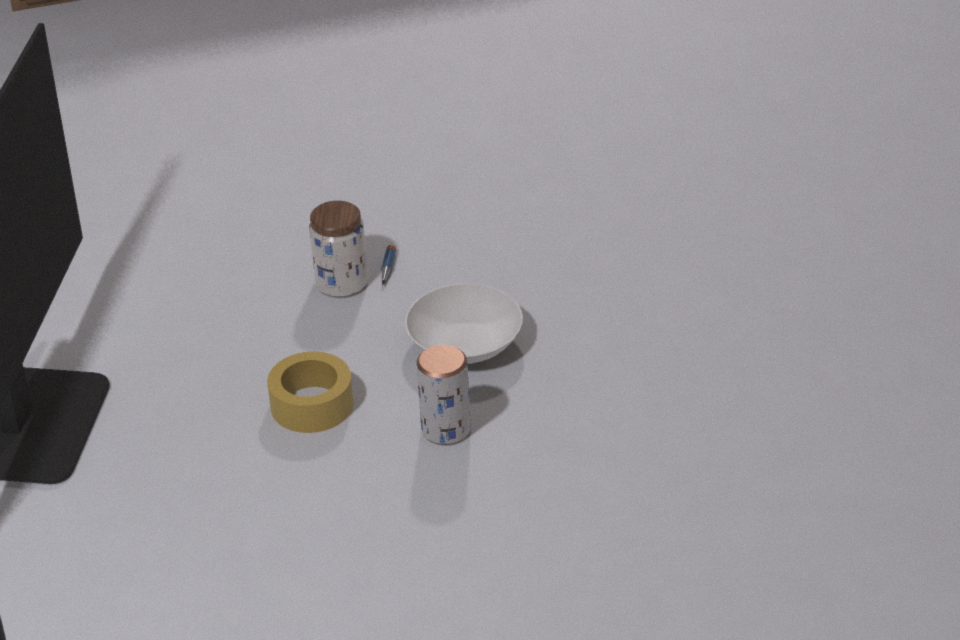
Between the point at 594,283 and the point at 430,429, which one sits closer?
the point at 430,429

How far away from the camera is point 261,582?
2.862 meters

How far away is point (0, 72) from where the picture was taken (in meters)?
3.807

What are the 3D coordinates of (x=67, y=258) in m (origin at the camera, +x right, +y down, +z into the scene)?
(-0.570, -0.085, 3.199)

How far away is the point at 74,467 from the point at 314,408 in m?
0.323

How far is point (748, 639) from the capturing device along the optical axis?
2756 millimetres

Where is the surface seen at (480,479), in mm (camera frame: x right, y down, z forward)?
(1, 206, 2993)

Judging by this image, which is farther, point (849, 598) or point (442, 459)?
point (442, 459)

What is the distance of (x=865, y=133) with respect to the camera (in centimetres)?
357.3

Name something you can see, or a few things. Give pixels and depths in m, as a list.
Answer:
- can [443,394]: 2.989 m
- marker [388,262]: 3.338 m

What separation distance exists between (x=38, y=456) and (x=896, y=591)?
1.122 m

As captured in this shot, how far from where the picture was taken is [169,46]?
151.56 inches

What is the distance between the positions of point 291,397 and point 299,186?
1.813 feet

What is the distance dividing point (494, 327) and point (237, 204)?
0.504m

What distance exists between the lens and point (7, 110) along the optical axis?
2928 millimetres

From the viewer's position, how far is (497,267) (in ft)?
10.969

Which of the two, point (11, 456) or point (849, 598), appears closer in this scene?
point (849, 598)

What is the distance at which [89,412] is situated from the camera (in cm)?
311.1
